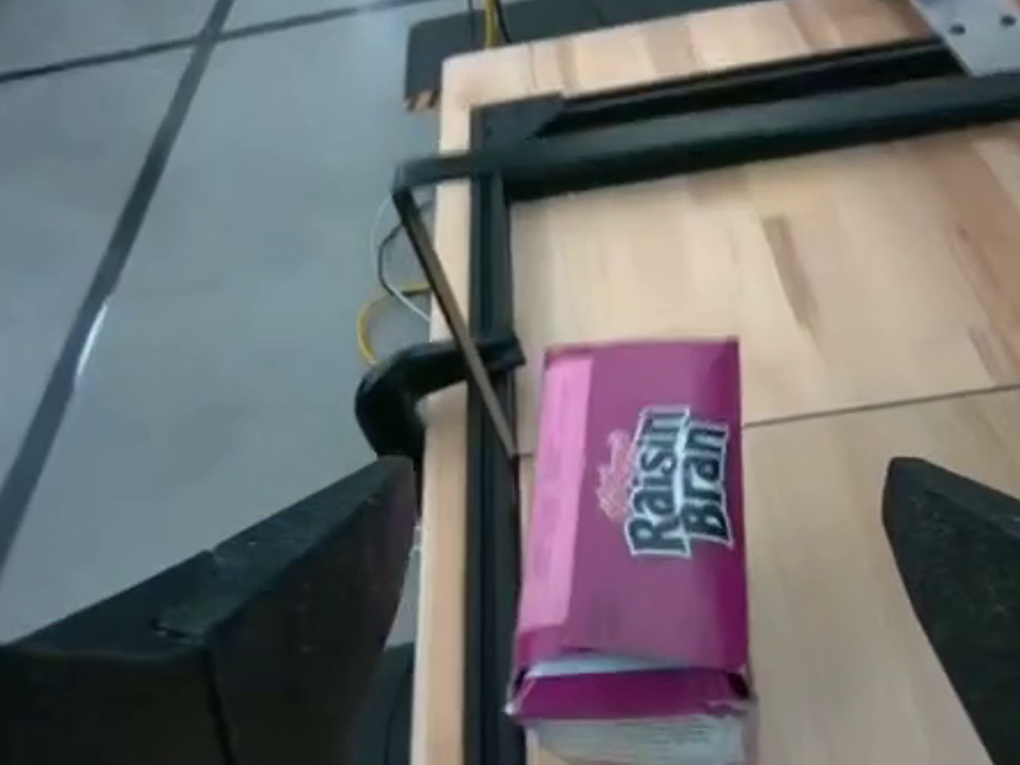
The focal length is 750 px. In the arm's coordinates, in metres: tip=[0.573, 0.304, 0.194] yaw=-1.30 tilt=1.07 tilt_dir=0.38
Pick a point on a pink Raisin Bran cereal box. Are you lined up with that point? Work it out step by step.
Pink Raisin Bran cereal box: pixel (632, 683)
Where the gripper would land if lowered vertically: (668, 546)
Offset right in the picture ≈ -0.007 m
Offset up in the picture ≈ -0.021 m
Picture right, in the arm's axes = (cos(yaw), sin(yaw)) = (cos(-1.30), sin(-1.30)) = (0.267, -0.964)
Picture up, in the arm's axes = (-sin(yaw), cos(yaw)) = (0.964, 0.267)
Move = offset right × picture right + offset up × picture up = -0.007 × (0.267, -0.964) + (-0.021) × (0.964, 0.267) = (-0.022, 0.001) m
Target = tip + move = (0.573, 0.304) + (-0.022, 0.001) = (0.551, 0.305) m
Length of the move = √((-0.022)² + 0.001²) = 0.022 m
Lined up (within 0.02 m)? 0.022 ≥ 0.02, so no
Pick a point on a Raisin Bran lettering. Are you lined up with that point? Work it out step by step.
Raisin Bran lettering: pixel (678, 451)
Where the gripper would land if lowered vertically: (668, 546)
Offset right in the picture ≈ 0.003 m
Offset up in the picture ≈ 0.018 m
Picture right, in the arm's axes = (cos(yaw), sin(yaw)) = (cos(-1.30), sin(-1.30)) = (0.267, -0.964)
Picture up, in the arm's axes = (-sin(yaw), cos(yaw)) = (0.964, 0.267)
Move = offset right × picture right + offset up × picture up = 0.003 × (0.267, -0.964) + 0.018 × (0.964, 0.267) = (0.018, 0.002) m
Target = tip + move = (0.573, 0.304) + (0.018, 0.002) = (0.591, 0.306) m
Length of the move = √(0.018² + 0.002²) = 0.018 m
Lined up (within 0.02 m)? 0.018 < 0.02, so yes
